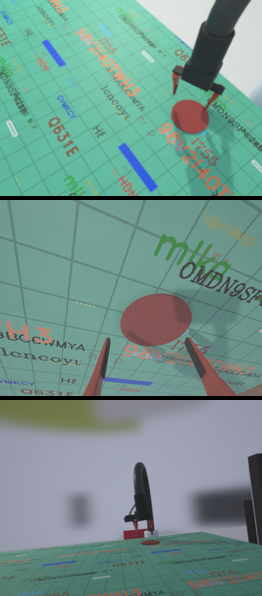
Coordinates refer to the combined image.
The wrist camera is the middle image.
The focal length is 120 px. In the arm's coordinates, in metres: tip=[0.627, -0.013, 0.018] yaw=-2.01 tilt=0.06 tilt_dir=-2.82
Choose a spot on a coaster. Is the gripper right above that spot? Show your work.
Coaster: at (155, 320)
Where the gripper would land: (143, 318)
Error right in the picture ≈ 0.016 m
Error up in the picture ≈ -0.003 m
Picture right, in the arm's axes = (cos(yaw), sin(yaw)) = (cos(-2.01), sin(-2.01)) = (-0.425, -0.905)
Picture up, in the arm's axes = (-sin(yaw), cos(yaw)) = (0.905, -0.425)
Move = error right * picture right + error up * picture up = 0.016 * (-0.425, -0.905) + (-0.003) * (0.905, -0.425) = (-0.010, -0.013) m
Goal = tip + move = (0.627, -0.013) + (-0.010, -0.013) = (0.617, -0.026) m
Length of the move = sqrt((-0.010)^2 + (-0.013)^2) = 0.016 m
Lined up (within 0.02 m)? 0.016 < 0.02, so yes
